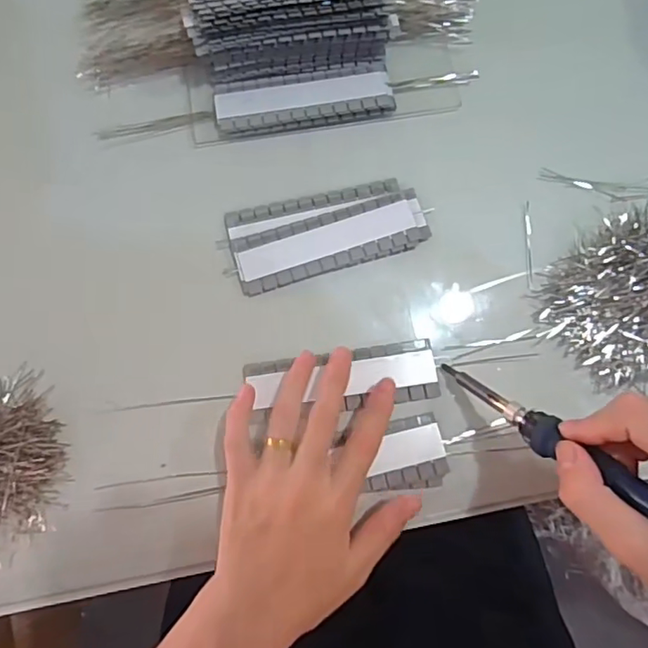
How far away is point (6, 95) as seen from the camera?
482 millimetres

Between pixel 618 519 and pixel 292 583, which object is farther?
pixel 292 583

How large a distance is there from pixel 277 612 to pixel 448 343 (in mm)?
192

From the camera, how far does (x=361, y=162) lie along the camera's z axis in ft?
1.523

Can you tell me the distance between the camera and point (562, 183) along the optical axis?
40.6 cm

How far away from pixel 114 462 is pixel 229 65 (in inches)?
11.33

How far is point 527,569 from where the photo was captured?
20.86 inches

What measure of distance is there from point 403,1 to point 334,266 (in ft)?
0.676

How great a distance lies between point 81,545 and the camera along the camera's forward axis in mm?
367

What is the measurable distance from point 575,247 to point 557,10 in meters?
0.214

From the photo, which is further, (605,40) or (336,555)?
(605,40)

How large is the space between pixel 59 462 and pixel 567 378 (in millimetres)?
340

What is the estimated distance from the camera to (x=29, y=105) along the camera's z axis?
0.484m

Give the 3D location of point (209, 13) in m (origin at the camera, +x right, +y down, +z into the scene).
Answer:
(-0.077, -0.210, 0.359)

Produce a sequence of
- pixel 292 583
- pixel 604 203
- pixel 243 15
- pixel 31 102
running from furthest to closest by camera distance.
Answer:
pixel 31 102 > pixel 604 203 > pixel 243 15 > pixel 292 583

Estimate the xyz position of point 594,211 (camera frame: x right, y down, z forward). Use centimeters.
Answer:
(19.6, -8.3, 40.1)

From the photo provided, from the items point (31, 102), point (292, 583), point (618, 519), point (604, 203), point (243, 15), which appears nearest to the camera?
point (618, 519)

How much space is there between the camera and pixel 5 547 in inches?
14.18

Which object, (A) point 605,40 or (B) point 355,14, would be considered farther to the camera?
(A) point 605,40

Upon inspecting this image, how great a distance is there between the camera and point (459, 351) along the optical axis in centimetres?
38.5

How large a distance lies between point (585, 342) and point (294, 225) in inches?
8.50

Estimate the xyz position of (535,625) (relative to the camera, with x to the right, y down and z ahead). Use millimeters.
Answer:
(182, 258, 513)

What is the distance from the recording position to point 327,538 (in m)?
0.330
